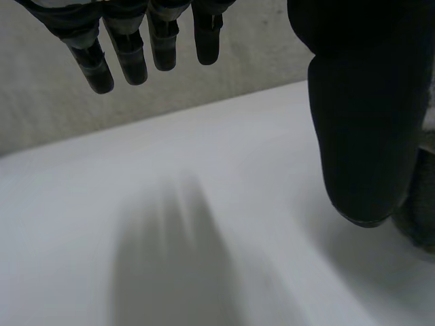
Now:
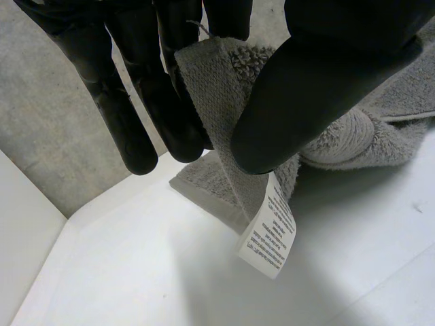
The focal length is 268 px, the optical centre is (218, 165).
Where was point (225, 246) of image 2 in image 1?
[102, 255]
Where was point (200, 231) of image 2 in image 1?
[91, 229]
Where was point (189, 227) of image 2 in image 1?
[86, 221]
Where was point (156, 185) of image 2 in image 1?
[87, 160]
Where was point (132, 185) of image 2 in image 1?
[68, 150]
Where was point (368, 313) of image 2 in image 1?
out of view
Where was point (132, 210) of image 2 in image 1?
[50, 179]
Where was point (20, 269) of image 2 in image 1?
out of view
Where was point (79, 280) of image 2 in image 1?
out of view
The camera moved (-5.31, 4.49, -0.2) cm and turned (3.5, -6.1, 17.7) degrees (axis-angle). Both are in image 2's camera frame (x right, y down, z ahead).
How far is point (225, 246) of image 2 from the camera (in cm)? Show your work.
In image 1: (102, 255)
Lens distortion: small
Without the rotation = (102, 255) rotated by (-3.5, 6.1, -17.7) degrees = (166, 297)
Parallax in x = 166 - 225 = -59 px
Pixels from centre = 166 - 218 = -52 px
Depth = (focal length * move right - pixels from centre * move ahead) / parallax = (268 * (-5.31) - (-52) * (-0.2)) / (-59) = (-1423.08 - 10.4) / (-59) = -1433.48 / (-59) = 24.3 cm
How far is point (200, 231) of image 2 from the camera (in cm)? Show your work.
In image 1: (91, 229)
Lens distortion: small
Without the rotation = (91, 229) rotated by (-3.5, 6.1, -17.7) degrees = (149, 274)
Parallax in x = 149 - 200 = -51 px
Pixels from centre = 149 - 218 = -69 px
Depth = (focal length * move right - pixels from centre * move ahead) / parallax = (268 * (-5.31) - (-69) * (-0.2)) / (-51) = (-1423.08 - 13.8) / (-51) = -1436.88 / (-51) = 28.2 cm
